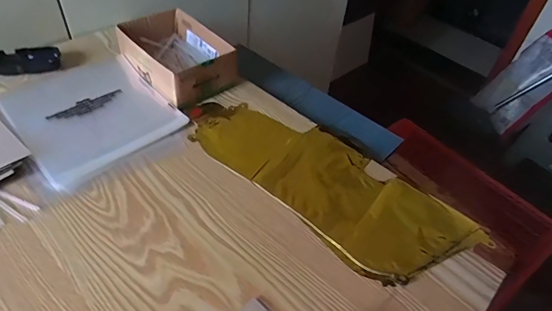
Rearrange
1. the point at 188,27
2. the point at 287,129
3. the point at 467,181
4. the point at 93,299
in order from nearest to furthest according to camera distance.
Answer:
the point at 93,299
the point at 287,129
the point at 188,27
the point at 467,181

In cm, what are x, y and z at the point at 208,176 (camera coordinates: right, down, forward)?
(-9.3, 2.9, 53.2)

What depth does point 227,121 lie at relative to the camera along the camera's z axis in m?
0.605

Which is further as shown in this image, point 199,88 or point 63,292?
point 199,88

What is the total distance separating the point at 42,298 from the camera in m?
0.397

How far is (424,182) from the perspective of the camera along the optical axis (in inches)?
42.71

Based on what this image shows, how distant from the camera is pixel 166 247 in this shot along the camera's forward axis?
450 millimetres

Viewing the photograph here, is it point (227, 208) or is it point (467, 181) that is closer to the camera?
point (227, 208)

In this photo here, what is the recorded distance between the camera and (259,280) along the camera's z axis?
1.415ft

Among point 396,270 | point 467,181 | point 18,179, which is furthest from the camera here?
point 467,181

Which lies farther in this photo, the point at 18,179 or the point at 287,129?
the point at 287,129

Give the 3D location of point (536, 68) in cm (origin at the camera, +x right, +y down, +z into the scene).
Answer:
(142.0, -47.5, 210.1)

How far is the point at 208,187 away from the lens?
0.519 m

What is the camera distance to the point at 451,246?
480mm

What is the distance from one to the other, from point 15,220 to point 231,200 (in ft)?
0.841

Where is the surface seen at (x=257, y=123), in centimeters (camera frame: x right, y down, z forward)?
(-3.0, -5.1, 61.4)

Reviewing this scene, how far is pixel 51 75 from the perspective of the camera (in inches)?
26.22

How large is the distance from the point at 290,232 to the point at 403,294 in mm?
147

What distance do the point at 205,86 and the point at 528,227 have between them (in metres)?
0.837

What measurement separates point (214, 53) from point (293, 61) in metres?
1.324

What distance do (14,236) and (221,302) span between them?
25.3 cm

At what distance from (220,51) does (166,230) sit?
331 millimetres

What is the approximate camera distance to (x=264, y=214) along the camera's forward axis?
496mm
